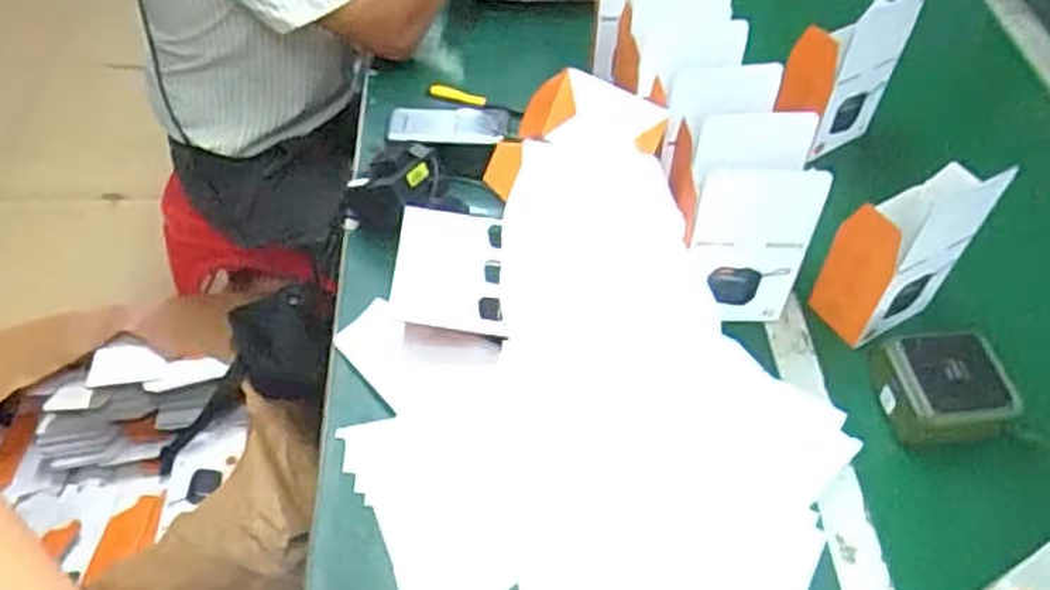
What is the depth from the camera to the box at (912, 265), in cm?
71.2
